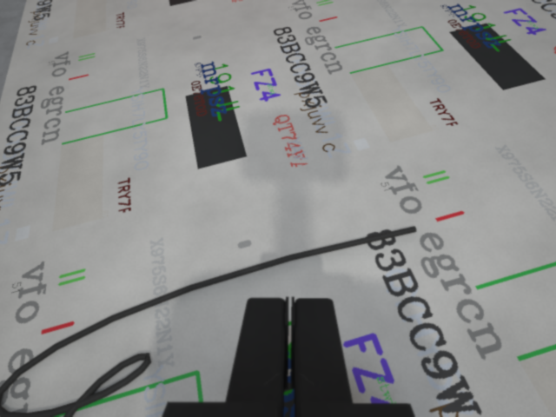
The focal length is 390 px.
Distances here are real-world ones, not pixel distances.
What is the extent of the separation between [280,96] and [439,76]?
0.361ft

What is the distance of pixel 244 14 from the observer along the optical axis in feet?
1.094

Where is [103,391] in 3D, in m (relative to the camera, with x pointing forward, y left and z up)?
(0.168, 0.074, -0.078)

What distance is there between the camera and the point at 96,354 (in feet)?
0.592

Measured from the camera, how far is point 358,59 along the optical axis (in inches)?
11.08

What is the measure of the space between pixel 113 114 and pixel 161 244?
0.120 meters

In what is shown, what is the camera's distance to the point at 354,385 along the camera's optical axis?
160 millimetres

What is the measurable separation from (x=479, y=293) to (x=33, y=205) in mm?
250

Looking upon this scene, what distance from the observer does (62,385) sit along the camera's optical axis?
0.573 ft

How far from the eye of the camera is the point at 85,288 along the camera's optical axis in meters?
0.200

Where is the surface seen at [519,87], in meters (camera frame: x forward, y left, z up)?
(0.247, -0.158, 0.079)

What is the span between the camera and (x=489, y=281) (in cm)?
17.7

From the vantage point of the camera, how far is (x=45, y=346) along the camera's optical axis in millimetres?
186

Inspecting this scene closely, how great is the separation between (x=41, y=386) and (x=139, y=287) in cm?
5.7

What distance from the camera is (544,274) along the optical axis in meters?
0.176

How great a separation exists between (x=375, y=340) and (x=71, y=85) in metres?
0.284

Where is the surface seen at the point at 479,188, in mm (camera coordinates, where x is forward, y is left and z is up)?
(207, -110, 11)

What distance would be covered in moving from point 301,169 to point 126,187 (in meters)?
0.105
